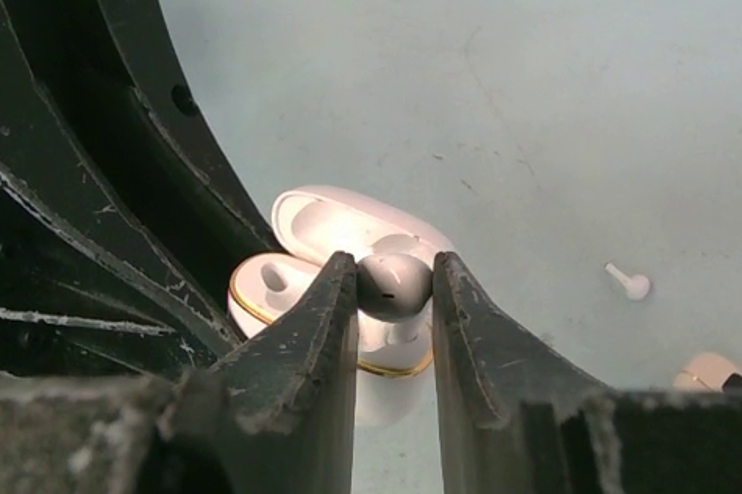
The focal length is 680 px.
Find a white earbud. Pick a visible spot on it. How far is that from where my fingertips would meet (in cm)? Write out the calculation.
Where the fingertips would meet: pixel (394, 268), depth: about 14.9 cm
White earbud: pixel (392, 282), depth: about 14.3 cm
Forward = object depth - fingertip depth = 14.3 - 14.9 = -0.6 cm
Right of the fingertips: about 0.0 cm
Down from the fingertips: about 0.2 cm
Total distance = sqrt(forward^2 + right^2 + down^2) = sqrt((-0.6)^2 + 0.0^2 + 0.2^2) = 0.6 cm
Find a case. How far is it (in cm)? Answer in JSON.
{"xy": [277, 288], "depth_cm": 17.0}
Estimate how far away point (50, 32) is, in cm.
16.3
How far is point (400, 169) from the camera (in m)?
0.489
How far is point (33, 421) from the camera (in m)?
0.034
